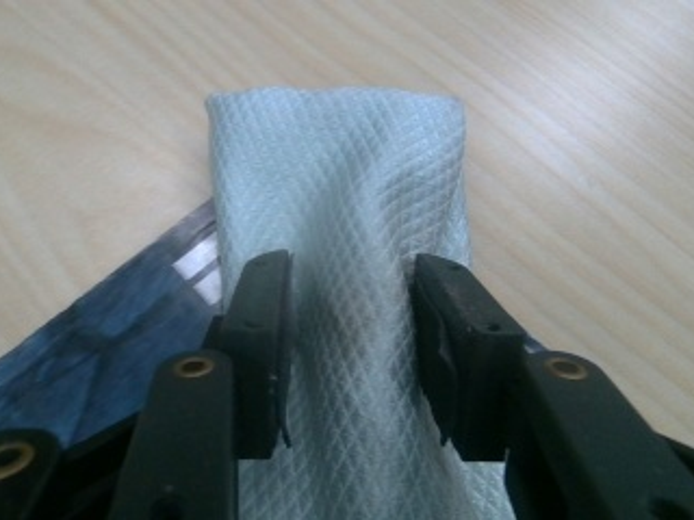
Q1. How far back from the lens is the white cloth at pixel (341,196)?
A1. ~4.1 inches.

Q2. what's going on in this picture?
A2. a black gripper is over a folded pale blue cloth with a diamond texture, which lies on a light wood-grain surface partly on top of something dark blue.

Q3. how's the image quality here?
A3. a bit soft and grainy

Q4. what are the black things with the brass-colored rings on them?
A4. they're the jaws and linkages of a gripper.

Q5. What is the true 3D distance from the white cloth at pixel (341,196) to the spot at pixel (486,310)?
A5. ~1.6 inches.

